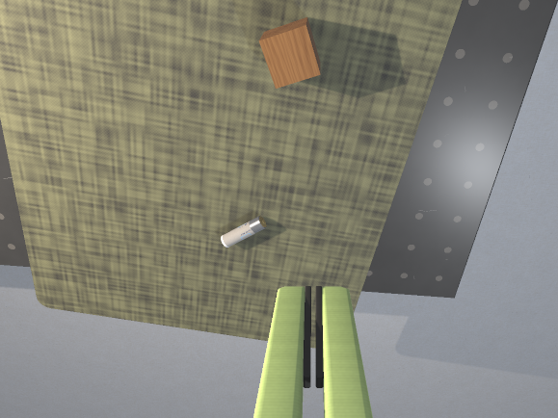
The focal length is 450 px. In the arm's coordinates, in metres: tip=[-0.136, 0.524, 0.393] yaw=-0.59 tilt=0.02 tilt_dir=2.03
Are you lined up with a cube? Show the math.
Cube: at (290, 53)
Where the gripper would land: (319, 39)
Gap right in the image: about -0.022 m
Gap up in the image: about -0.003 m
Image right, in the arm's axes = (cos(yaw), sin(yaw)) = (cos(-0.59), sin(-0.59)) = (0.831, -0.556)
Image up, in the arm's axes = (-sin(yaw), cos(yaw)) = (0.556, 0.831)
Move = gap right * image right + gap up * image up = -0.022 * (0.831, -0.556) + (-0.003) * (0.556, 0.831) = (-0.020, 0.010) m
Target = tip + move = (-0.136, 0.524) + (-0.020, 0.010) = (-0.156, 0.534) m
Length of the move = sqrt((-0.020)^2 + 0.010^2) = 0.022 m
Lined up (within 0.02 m)? 0.022 >= 0.02, so no
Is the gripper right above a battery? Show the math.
Battery: at (243, 231)
Where the gripper would land: (319, 39)
Gap right in the image: about -0.077 m
Gap up in the image: about -0.185 m
Image right, in the arm's axes = (cos(yaw), sin(yaw)) = (cos(-0.59), sin(-0.59)) = (0.831, -0.556)
Image up, in the arm's axes = (-sin(yaw), cos(yaw)) = (0.556, 0.831)
Move = gap right * image right + gap up * image up = -0.077 * (0.831, -0.556) + (-0.185) * (0.556, 0.831) = (-0.167, -0.111) m
Target = tip + move = (-0.136, 0.524) + (-0.167, -0.111) = (-0.303, 0.413) m
Length of the move = sqrt((-0.167)^2 + (-0.111)^2) = 0.201 m
Lined up (within 0.02 m)? 0.201 >= 0.02, so no
